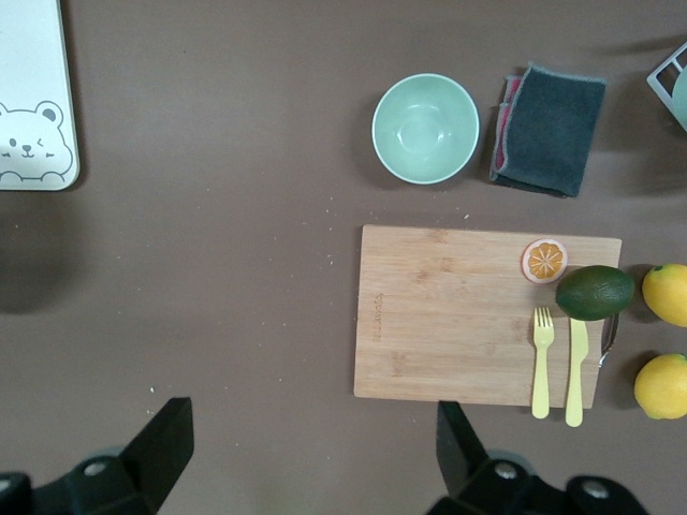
Distance of the spot at pixel (246,47) from the lens, in m? Roughly is fine.
It's about 0.50m away.
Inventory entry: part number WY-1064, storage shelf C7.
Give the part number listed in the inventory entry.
WY-1064
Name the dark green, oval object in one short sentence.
It is an avocado.
Is the camera more than 1m away from the spot at pixel (267,248)? Reply YES or NO.
NO
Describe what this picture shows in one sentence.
A robot gripper's view of a brownish-grey tabletop with a wooden cutting board, an avocado, yellow lemons, a citrus slice, a fork and knife, a green bowl, a folded cloth and a white item with a bear drawing.
Quick one: depth of the fork at (541,363), in m? Roughly is fine.
It's roughly 0.55m from the lens.
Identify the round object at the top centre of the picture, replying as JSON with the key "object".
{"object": "bowl"}
Checking: how far is the spot at pixel (370,262) from my camera right now, in m? Roughly is fine.
Its depth is about 0.53m.
